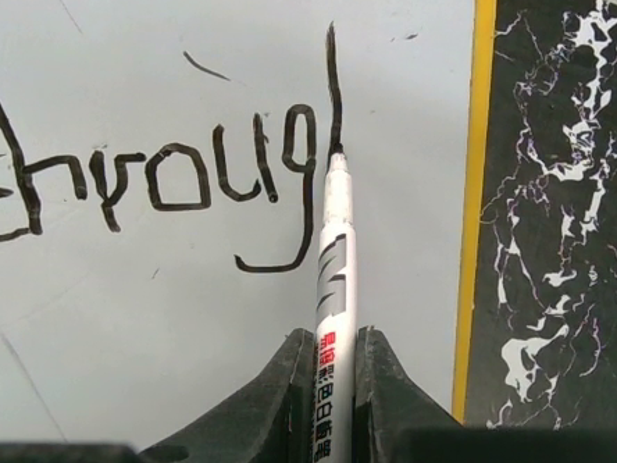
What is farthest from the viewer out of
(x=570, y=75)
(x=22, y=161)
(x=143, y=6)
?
(x=570, y=75)

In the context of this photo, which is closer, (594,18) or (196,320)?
(196,320)

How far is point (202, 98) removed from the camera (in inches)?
6.71

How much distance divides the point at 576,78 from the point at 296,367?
1.288ft

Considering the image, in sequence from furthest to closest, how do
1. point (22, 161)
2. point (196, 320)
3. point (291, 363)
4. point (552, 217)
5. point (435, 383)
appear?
point (552, 217)
point (435, 383)
point (196, 320)
point (22, 161)
point (291, 363)

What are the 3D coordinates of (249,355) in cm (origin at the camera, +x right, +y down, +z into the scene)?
(-2.3, 4.8, 23.5)

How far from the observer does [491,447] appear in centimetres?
3.3

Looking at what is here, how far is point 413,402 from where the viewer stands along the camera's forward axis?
93mm

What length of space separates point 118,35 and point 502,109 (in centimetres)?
32.0

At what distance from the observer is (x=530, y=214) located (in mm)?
394

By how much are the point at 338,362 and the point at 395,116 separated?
0.080 m

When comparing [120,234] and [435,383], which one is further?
[435,383]

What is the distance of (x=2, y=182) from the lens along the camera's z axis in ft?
0.594

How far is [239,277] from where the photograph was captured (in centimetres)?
21.0

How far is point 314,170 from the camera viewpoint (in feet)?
0.612

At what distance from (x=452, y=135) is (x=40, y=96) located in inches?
4.50

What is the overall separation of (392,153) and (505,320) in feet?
0.747

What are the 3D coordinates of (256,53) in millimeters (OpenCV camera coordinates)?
(-13, -47, 164)

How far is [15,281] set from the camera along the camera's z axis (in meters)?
0.203

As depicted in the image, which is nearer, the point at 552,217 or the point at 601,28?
the point at 552,217

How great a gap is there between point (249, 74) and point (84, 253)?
0.265 ft

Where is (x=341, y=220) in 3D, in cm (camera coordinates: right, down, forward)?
(0.9, -0.3, 16.2)

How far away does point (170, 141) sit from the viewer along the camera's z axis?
0.177 m
